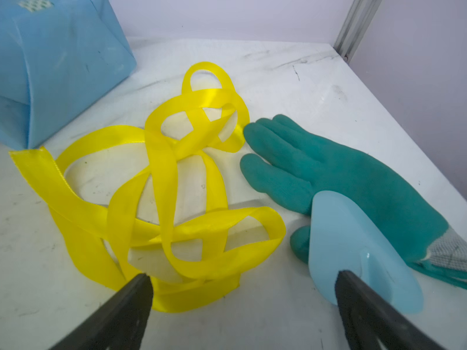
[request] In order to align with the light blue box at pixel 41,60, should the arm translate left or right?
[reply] left
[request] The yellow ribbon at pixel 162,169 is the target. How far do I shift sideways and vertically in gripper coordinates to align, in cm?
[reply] 5.8 centimetres left; 2.5 centimetres up
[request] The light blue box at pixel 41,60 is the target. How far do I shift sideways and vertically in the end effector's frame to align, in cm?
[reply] 14.4 centimetres left; 9.1 centimetres up
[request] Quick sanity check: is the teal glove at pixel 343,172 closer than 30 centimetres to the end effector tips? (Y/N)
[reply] Y
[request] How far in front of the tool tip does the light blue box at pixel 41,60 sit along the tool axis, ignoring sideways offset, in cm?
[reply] 9.4 centimetres
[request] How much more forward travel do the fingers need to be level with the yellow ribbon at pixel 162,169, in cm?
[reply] 6.4 centimetres
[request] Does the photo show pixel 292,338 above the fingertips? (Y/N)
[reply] N
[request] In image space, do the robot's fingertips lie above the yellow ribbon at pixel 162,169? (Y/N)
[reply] N
